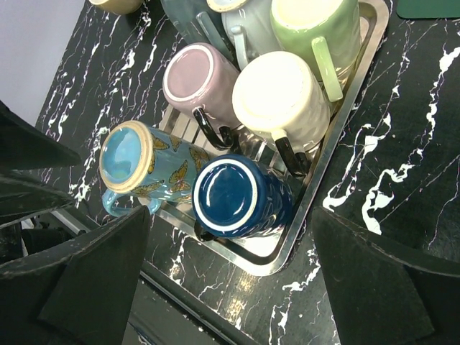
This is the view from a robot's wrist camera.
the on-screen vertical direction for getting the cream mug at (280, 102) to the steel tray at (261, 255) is down
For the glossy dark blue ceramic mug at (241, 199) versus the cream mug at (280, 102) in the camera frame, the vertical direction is down.
